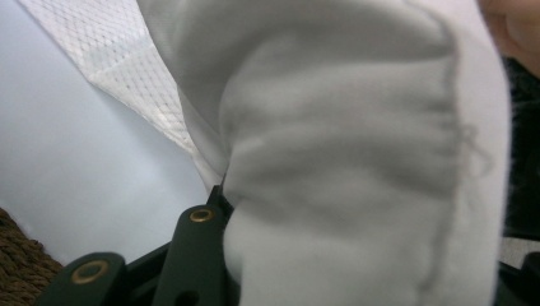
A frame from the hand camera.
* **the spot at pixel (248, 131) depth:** 2.8 inches.
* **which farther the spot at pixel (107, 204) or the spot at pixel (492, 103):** The spot at pixel (107, 204).
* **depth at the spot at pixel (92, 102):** 8.4 inches.
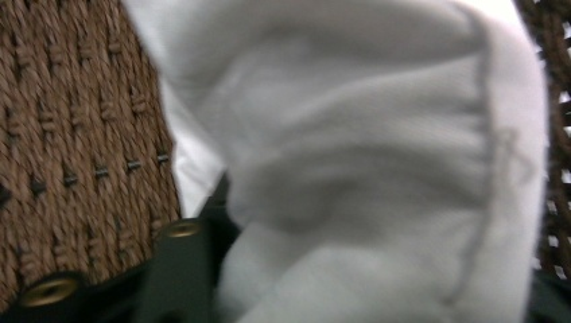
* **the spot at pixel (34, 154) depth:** 4.5 inches.
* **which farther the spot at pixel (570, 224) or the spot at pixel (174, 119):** The spot at pixel (570, 224).
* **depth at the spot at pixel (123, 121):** 4.7 inches.
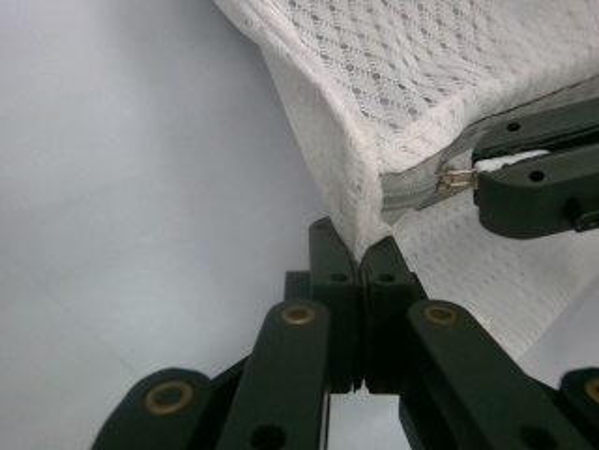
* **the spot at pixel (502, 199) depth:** 4.2 inches.
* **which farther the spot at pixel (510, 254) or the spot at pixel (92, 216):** The spot at pixel (510, 254).
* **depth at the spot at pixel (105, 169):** 5.6 inches.
